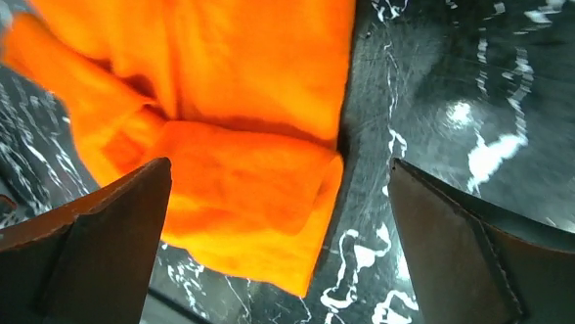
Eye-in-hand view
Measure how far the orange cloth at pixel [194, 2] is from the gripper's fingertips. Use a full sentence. The orange cloth sits 0.079 m from the gripper's fingertips.
